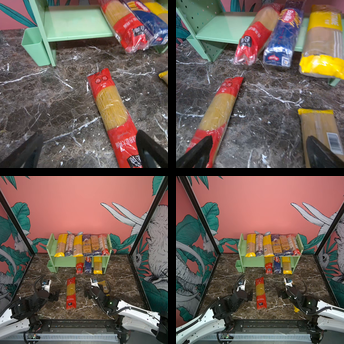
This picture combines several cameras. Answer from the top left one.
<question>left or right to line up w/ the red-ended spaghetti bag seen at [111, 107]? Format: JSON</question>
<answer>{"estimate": "right"}</answer>
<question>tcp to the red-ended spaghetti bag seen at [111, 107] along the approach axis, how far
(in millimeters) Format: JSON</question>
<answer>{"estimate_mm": 153}</answer>
